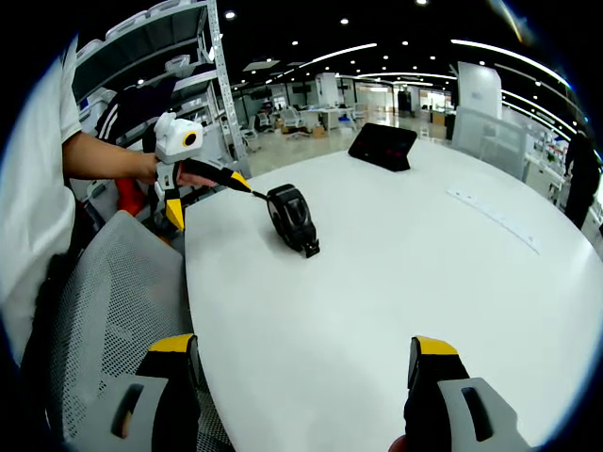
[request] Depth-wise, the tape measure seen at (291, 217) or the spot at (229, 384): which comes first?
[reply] the spot at (229, 384)
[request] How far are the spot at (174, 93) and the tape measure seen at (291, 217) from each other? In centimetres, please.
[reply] approximately 115.3 centimetres
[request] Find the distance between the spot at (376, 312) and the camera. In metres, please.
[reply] approximately 0.205 metres
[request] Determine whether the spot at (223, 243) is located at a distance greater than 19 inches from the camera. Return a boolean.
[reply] false
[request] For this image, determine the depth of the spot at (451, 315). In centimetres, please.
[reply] approximately 17.7 centimetres
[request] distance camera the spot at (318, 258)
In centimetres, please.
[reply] approximately 28.4 centimetres
